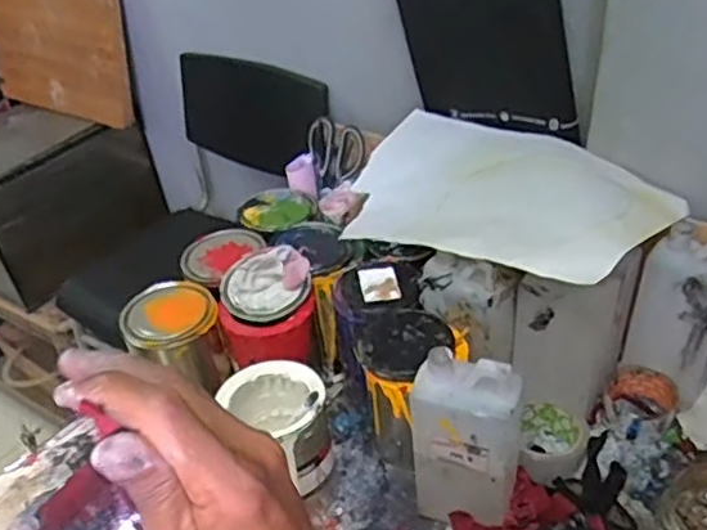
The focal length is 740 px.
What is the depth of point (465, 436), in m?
0.68
